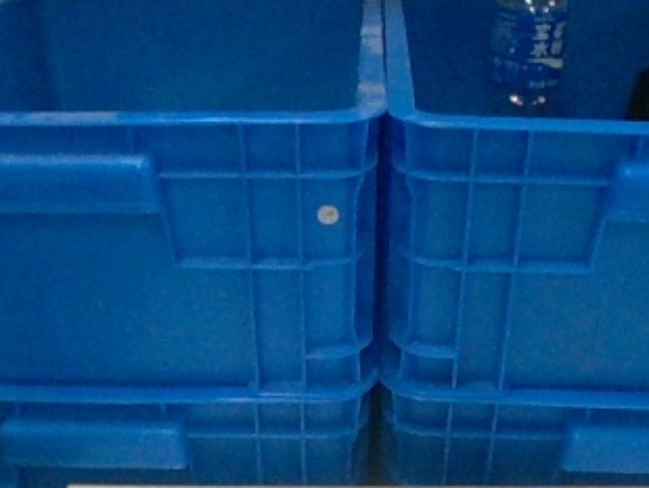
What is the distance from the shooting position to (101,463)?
47.2cm

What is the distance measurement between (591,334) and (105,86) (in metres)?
0.532

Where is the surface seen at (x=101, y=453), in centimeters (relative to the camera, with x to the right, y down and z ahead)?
(-12.5, 11.8, 47.0)

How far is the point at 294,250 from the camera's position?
428 millimetres

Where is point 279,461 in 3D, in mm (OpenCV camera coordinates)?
(-26, 127, 484)

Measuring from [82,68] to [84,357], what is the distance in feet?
1.362

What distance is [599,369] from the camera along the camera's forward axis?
0.454 meters

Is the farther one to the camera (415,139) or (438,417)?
(438,417)

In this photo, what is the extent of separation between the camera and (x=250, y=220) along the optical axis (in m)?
0.419

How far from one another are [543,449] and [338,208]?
19.0cm

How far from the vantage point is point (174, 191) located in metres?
0.412

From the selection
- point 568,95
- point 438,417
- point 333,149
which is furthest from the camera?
point 568,95

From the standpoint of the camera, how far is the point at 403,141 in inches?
16.21

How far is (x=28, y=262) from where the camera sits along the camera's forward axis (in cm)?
43.1

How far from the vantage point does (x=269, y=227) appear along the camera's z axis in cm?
42.1

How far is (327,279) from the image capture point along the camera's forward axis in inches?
17.20

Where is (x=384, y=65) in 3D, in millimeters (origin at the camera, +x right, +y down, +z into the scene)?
(35, -102, 500)

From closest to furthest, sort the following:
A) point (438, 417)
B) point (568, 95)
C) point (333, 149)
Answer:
1. point (333, 149)
2. point (438, 417)
3. point (568, 95)

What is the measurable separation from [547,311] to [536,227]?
50mm

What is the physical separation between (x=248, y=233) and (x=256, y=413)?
0.109 m

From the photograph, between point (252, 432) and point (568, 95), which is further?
point (568, 95)

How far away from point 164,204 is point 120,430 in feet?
0.448

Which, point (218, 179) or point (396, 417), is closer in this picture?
point (218, 179)
